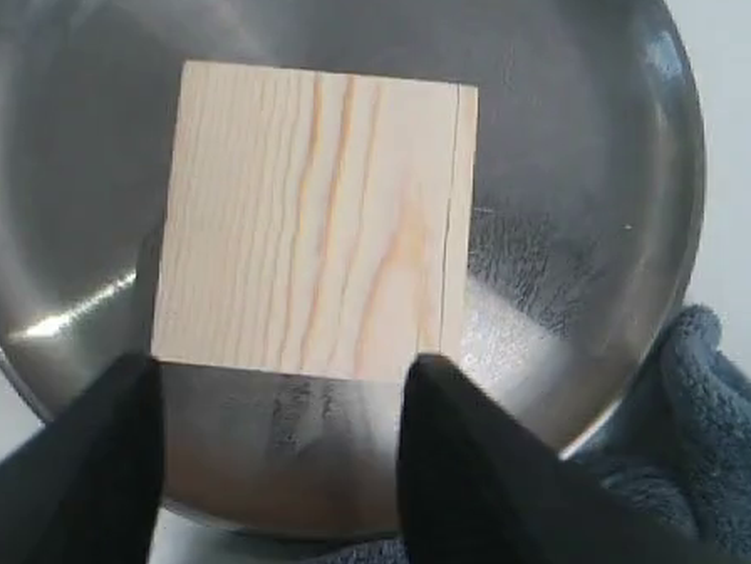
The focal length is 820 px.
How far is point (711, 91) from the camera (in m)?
0.30
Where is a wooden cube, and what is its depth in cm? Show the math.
Position in the image: (319, 215)
Opposite edges: (303, 374), (328, 74)
Size in the image = sqrt((328 - 303)^2 + (374 - 74)^2) = 301 px
True size ≈ 7.8 cm
Distance = focal length * true size / size in the image = 820 * 7.8 / 301 = 21.2 cm
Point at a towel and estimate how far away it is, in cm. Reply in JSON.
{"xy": [699, 452], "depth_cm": 24.7}
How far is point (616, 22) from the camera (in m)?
0.29
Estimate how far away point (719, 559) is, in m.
0.07
